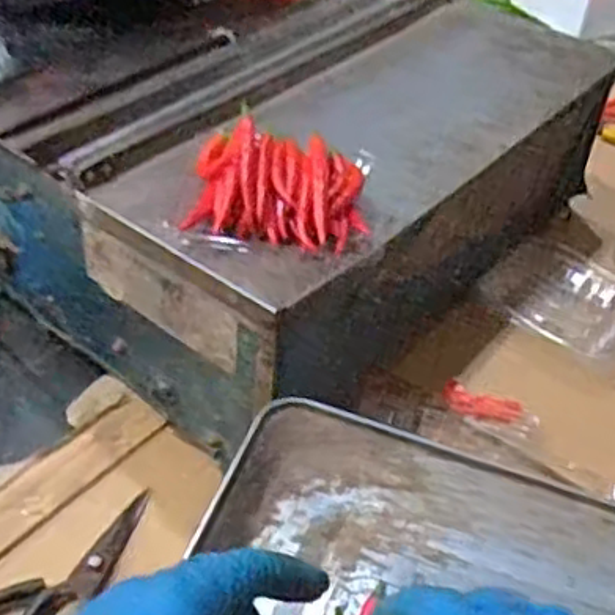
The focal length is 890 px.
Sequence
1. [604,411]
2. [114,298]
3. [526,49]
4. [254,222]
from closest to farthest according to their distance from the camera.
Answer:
1. [254,222]
2. [114,298]
3. [604,411]
4. [526,49]

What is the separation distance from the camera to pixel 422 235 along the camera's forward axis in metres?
0.607

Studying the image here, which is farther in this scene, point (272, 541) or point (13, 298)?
point (13, 298)

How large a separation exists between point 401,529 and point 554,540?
0.081 meters

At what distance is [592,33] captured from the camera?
2.326 meters

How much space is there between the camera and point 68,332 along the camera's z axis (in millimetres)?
665

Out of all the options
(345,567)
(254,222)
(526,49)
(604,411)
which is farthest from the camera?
(526,49)

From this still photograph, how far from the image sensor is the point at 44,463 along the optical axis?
0.599 m

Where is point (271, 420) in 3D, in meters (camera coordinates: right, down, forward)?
(-0.020, 0.063, 0.500)

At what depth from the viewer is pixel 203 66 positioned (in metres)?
0.716

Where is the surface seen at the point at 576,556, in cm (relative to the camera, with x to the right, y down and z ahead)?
(14.0, 12.9, 47.2)

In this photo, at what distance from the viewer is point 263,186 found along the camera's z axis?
0.548 metres

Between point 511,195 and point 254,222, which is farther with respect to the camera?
point 511,195

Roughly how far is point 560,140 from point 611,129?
28.3 cm

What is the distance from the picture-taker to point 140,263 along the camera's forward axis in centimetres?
56.1

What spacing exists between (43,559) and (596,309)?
48.3 cm

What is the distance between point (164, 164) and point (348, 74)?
0.203 m

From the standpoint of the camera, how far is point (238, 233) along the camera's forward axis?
54.2 cm

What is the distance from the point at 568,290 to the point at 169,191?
1.262ft

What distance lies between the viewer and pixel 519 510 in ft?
1.590

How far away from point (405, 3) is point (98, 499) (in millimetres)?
528

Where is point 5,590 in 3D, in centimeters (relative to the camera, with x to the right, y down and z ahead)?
(-18.1, 17.0, 53.7)

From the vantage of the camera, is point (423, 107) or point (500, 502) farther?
point (423, 107)
